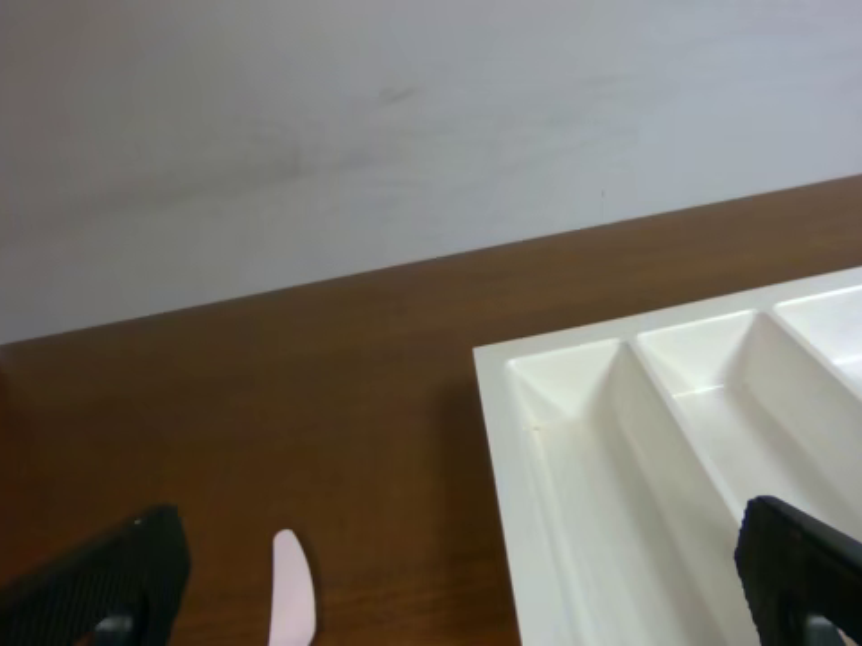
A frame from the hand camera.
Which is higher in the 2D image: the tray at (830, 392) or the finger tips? the tray at (830, 392)
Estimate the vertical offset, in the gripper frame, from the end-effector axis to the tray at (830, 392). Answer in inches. down 3.2 inches
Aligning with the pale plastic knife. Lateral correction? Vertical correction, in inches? left 3.3 inches, down 7.0 inches
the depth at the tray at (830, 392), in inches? around 11.2 inches
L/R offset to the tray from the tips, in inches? right 7.0 inches
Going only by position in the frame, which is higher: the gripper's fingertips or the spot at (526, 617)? the gripper's fingertips
